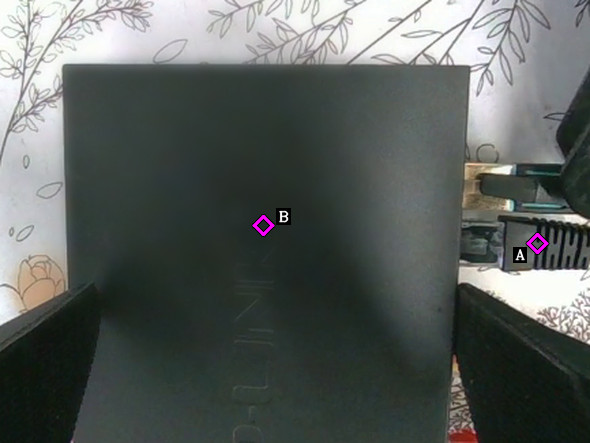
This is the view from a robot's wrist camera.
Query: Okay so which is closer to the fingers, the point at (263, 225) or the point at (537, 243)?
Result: The point at (263, 225).
